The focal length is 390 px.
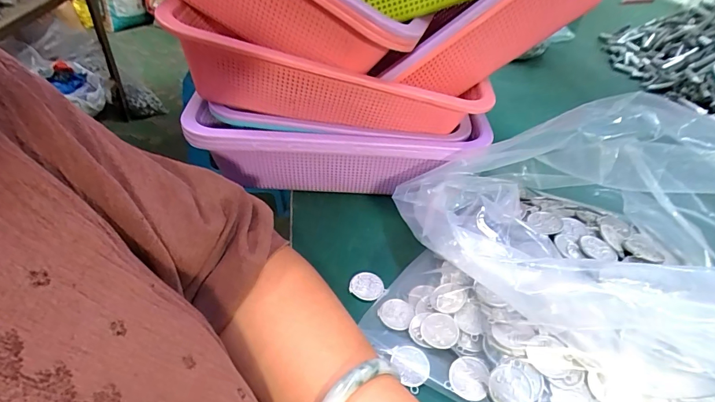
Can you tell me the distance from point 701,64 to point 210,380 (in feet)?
3.187

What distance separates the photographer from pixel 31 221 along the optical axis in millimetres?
150

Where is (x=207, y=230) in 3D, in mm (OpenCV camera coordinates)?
(-93, 18, 246)

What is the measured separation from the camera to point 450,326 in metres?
0.313

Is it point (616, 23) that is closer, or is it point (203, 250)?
point (203, 250)

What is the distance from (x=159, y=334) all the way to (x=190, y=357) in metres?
0.017

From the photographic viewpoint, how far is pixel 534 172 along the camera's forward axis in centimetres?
40.7

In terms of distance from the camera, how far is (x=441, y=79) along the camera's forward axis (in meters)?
0.332

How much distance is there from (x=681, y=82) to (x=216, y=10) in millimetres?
856

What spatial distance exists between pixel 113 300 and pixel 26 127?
77 mm

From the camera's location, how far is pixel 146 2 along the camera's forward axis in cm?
235.1

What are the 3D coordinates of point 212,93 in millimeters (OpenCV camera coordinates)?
(-133, -98, 360)

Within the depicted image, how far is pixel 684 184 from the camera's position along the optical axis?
278 millimetres

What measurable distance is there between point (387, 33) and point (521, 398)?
0.865 feet

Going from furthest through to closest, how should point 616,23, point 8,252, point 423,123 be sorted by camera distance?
point 616,23 > point 423,123 > point 8,252

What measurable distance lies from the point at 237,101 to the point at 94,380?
0.273 m

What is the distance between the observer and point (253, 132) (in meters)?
0.355

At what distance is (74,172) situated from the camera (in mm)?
172

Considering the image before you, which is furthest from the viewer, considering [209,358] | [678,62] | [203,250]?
[678,62]

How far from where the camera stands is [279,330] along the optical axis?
0.248 metres

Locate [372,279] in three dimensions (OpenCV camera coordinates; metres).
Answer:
(0.014, 0.070, 0.352)

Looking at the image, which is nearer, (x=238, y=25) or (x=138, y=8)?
(x=238, y=25)
